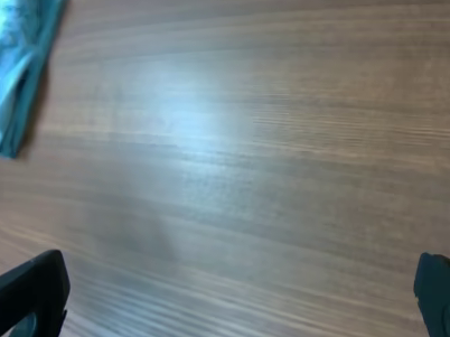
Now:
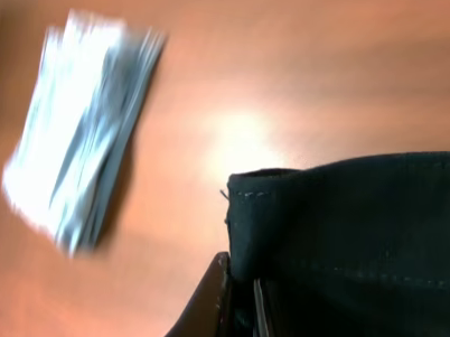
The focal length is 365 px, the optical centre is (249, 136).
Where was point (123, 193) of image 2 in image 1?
[39, 109]
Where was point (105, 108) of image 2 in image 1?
[20, 36]
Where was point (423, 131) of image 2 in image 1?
[250, 38]
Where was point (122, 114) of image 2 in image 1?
[36, 43]
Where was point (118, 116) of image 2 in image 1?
[32, 45]
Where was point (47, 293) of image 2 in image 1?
out of view
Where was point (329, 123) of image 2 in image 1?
[192, 38]
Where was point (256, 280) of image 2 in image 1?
on the gripper
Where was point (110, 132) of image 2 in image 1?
[25, 57]
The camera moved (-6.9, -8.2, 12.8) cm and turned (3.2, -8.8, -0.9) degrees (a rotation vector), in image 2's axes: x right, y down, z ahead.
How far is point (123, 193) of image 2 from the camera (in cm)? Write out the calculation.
Match in image 1: (39, 109)
Lens distortion: small
Without the rotation = (39, 109) rotated by (-3.2, 8.8, 0.9) degrees = (109, 128)
Disparity in y = 128 - 193 = -65 px
Pixels from centre = 128 - 136 = -8 px
Depth = (focal length * move down - pixels from centre * move ahead) / disparity = (365 * (-8.2) - (-8) * 12.8) / (-65) = (-2993 - (-102.4)) / (-65) = -2890.6 / (-65) = 44.5 cm
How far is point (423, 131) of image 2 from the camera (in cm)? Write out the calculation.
Match in image 1: (250, 38)
Lens distortion: small
Without the rotation = (250, 38) rotated by (-3.2, 8.8, 0.9) degrees = (308, 59)
Disparity in x = 308 - 423 = -115 px
Pixels from centre = 308 - 249 = 59 px
Depth = (focal length * move right - pixels from centre * move ahead) / disparity = (365 * (-6.9) - 59 * 12.8) / (-115) = (-2518.5 - 755.2) / (-115) = -3273.7 / (-115) = 28.5 cm
